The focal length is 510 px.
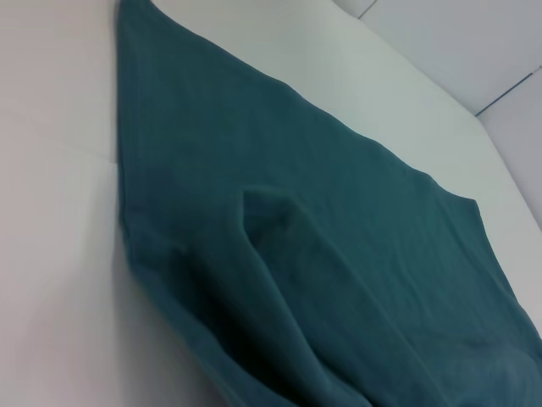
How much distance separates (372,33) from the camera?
0.884 metres

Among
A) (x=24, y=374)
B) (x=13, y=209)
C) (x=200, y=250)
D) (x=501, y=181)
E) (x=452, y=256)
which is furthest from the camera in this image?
(x=501, y=181)

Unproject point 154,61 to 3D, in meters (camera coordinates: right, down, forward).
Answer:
(-0.083, -0.109, 0.389)

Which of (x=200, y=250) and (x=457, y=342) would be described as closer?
(x=200, y=250)

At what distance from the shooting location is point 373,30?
89.6 centimetres

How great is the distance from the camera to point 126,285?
0.261m

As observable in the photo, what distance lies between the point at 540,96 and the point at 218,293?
36.37 inches

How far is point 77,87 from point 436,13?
2.450 feet

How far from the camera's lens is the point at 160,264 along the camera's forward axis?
0.278 metres

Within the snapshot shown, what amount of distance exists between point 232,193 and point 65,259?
13.7cm

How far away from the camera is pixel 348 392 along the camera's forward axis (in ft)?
1.004

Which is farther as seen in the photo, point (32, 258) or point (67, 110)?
point (67, 110)

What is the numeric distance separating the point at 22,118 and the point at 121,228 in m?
0.078

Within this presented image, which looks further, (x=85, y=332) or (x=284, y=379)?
(x=284, y=379)

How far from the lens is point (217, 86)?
1.408ft

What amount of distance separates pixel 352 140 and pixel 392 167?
66 mm

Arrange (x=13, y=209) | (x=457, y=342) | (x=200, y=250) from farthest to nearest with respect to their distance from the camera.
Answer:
(x=457, y=342)
(x=200, y=250)
(x=13, y=209)

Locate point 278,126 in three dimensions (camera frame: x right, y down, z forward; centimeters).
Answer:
(1.1, -7.2, 46.4)

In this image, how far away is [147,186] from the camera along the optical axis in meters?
0.306

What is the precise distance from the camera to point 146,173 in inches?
12.31

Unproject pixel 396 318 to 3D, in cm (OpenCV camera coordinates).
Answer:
(10.5, 8.9, 41.4)

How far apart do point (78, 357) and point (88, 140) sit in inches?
5.13

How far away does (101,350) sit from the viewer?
23.2 cm
